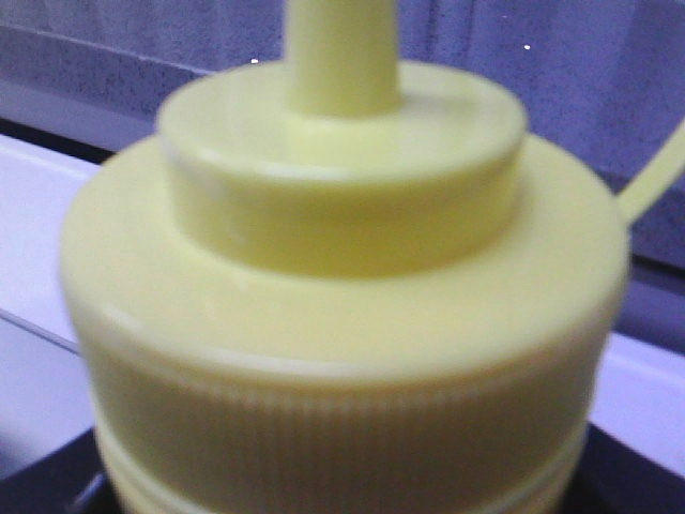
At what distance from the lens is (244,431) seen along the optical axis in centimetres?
5.2

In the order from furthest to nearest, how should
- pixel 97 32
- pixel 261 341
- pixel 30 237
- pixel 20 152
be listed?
pixel 20 152 → pixel 97 32 → pixel 30 237 → pixel 261 341

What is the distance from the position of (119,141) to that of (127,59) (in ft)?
0.254

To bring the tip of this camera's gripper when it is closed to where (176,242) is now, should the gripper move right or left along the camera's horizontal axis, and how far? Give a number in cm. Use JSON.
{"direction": "left", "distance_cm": 2.2}

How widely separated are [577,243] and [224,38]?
343 millimetres

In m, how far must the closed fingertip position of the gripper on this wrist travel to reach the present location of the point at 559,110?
0.254

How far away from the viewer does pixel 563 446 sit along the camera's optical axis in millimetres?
62

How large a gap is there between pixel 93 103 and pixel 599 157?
32.3cm

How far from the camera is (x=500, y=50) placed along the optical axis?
38.7cm

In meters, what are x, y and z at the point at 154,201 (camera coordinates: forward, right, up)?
(0.069, -0.024, 0.006)

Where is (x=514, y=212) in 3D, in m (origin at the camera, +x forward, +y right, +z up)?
(0.071, 0.023, 0.004)

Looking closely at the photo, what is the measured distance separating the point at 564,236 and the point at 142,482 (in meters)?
0.061

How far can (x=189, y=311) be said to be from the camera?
5.4 cm

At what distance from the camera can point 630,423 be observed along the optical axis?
10.18 inches

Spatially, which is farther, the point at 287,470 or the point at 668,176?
the point at 668,176

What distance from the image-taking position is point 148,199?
0.227 ft

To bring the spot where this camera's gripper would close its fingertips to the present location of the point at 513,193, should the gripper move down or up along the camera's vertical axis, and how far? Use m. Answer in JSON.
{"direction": "up", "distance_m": 0.039}

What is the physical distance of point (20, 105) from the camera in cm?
40.9

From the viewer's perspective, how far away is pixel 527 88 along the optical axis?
1.089ft

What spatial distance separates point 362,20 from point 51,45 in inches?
14.44

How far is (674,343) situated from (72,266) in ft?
1.103

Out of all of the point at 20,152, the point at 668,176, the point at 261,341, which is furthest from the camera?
the point at 20,152

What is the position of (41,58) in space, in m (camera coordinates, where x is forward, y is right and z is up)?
(0.365, -0.205, 0.128)

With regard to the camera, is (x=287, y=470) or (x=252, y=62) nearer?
(x=287, y=470)

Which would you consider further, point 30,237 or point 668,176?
point 30,237

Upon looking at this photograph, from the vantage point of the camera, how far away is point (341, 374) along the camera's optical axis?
0.163ft

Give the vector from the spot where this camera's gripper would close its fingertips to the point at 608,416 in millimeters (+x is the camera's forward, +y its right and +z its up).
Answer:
(144, 129, -52)
